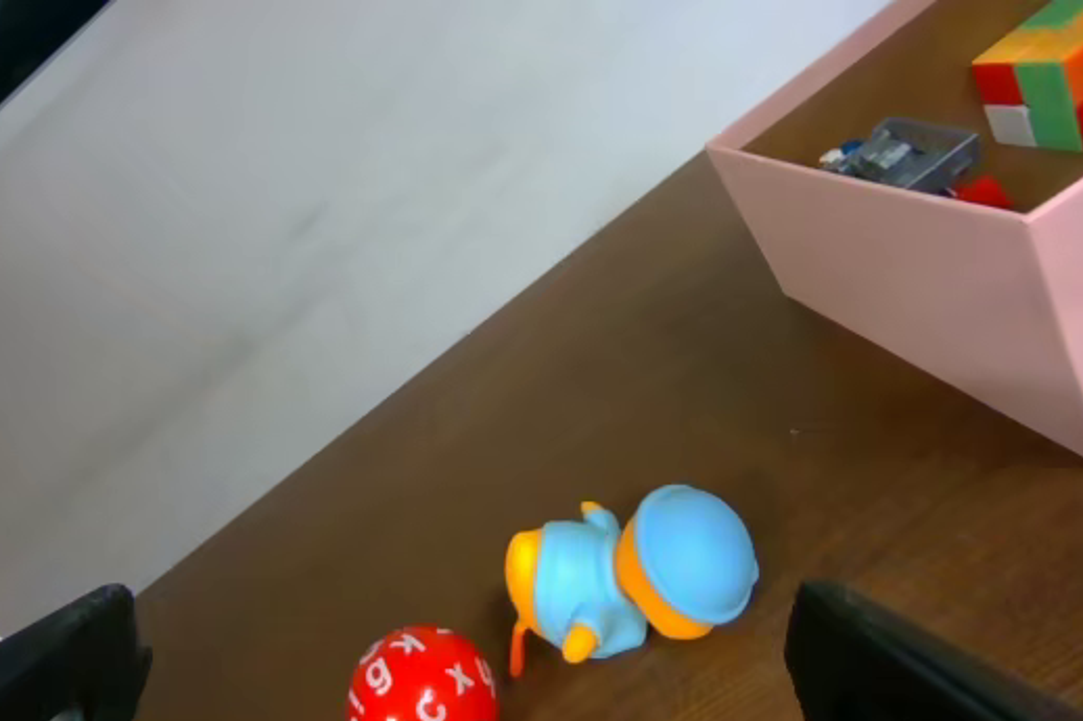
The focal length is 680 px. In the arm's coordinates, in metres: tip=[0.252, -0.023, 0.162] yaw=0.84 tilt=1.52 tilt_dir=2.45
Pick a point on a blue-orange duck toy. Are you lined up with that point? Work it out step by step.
Blue-orange duck toy: pixel (603, 577)
Where the gripper would land if it went straight down: below the picture
Error right in the picture ≈ -0.035 m
Error up in the picture ≈ 0.134 m
Picture right, in the arm's axes = (cos(yaw), sin(yaw)) = (cos(0.84), sin(0.84)) = (0.667, 0.745)
Picture up, in the arm's axes = (-sin(yaw), cos(yaw)) = (-0.745, 0.667)
Move = error right × picture right + error up × picture up = -0.035 × (0.667, 0.745) + 0.134 × (-0.745, 0.667) = (-0.123, 0.063) m
Goal = tip + move = (0.252, -0.023) + (-0.123, 0.063) = (0.129, 0.040) m
Length of the move = √((-0.123)² + 0.063²) = 0.138 m
Lined up (within 0.02 m)? 0.138 ≥ 0.02, so no
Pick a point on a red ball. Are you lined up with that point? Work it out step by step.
Red ball: pixel (421, 709)
Where the gripper would land if it went straight down: below the picture
Error right in the picture ≈ -0.112 m
Error up in the picture ≈ 0.097 m
Picture right, in the arm's axes = (cos(yaw), sin(yaw)) = (cos(0.84), sin(0.84)) = (0.667, 0.745)
Picture up, in the arm's axes = (-sin(yaw), cos(yaw)) = (-0.745, 0.667)
Move = error right × picture right + error up × picture up = -0.112 × (0.667, 0.745) + 0.097 × (-0.745, 0.667) = (-0.147, -0.019) m
Goal = tip + move = (0.252, -0.023) + (-0.147, -0.019) = (0.105, -0.042) m
Length of the move = √((-0.147)² + (-0.019)²) = 0.148 m
Lined up (within 0.02 m)? 0.148 ≥ 0.02, so no
